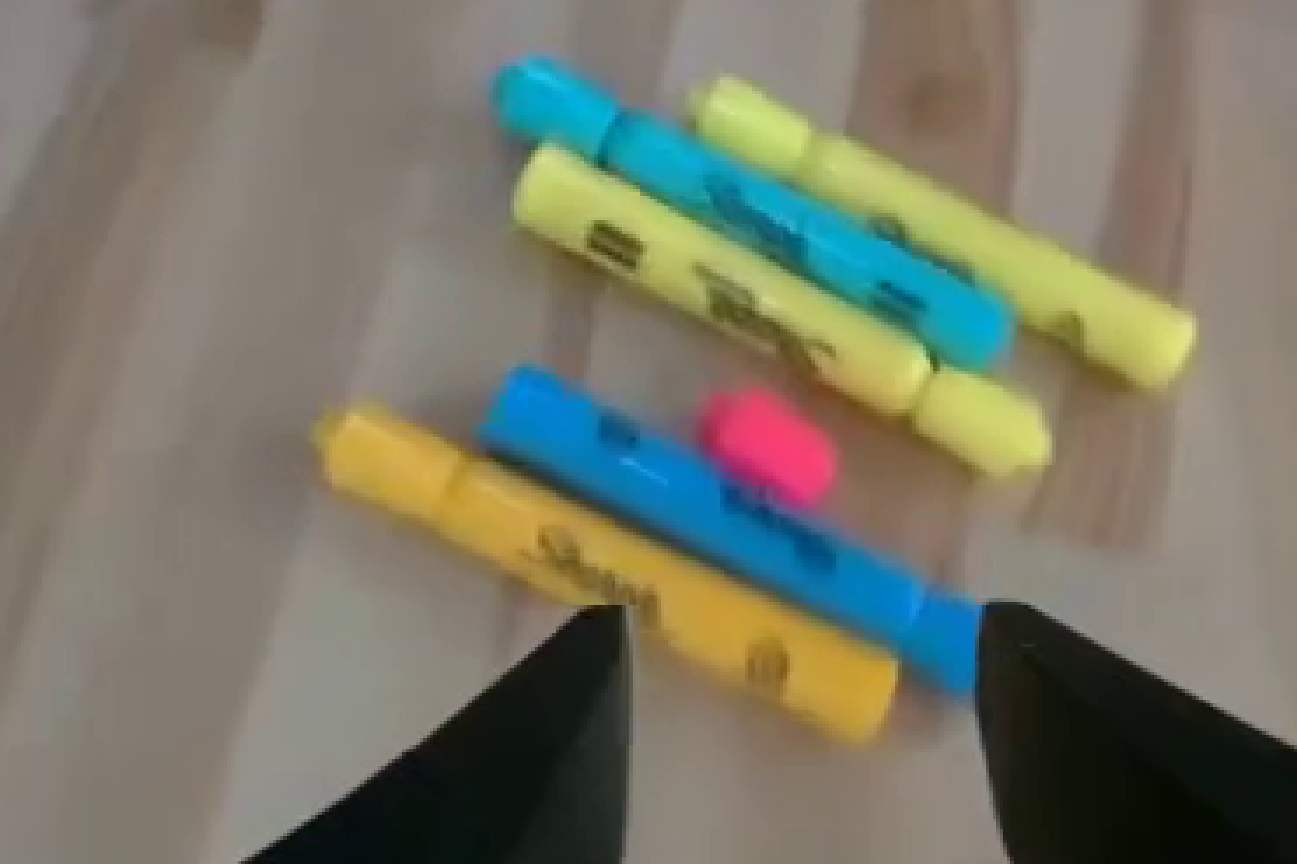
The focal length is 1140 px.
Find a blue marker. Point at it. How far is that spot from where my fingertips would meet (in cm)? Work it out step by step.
Where the fingertips would meet: at (831, 668), depth: about 10.9 cm
Blue marker: at (557, 110), depth: about 24.4 cm
Forward = object depth - fingertip depth = 24.4 - 10.9 = 13.5 cm
Right of the fingertips: about -4.6 cm
Down from the fingertips: about -9.6 cm
Total distance = sqrt(forward^2 + right^2 + down^2) = sqrt(13.5^2 + (-4.6)^2 + (-9.6)^2) = 17.2 cm
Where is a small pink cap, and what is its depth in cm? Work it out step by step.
Position in the image: (767, 445)
Edges: (704, 411), (835, 477)
Span in pixels = sqrt((835 - 704)^2 + (477 - 411)^2) = 147 px
Physical span: about 3.0 cm
Depth = focal length * physical span / span in pixels = 1140 * 3.0 / 147 = 23.3 cm
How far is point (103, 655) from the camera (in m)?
0.214
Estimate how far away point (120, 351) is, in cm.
23.1
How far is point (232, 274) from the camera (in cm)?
23.9
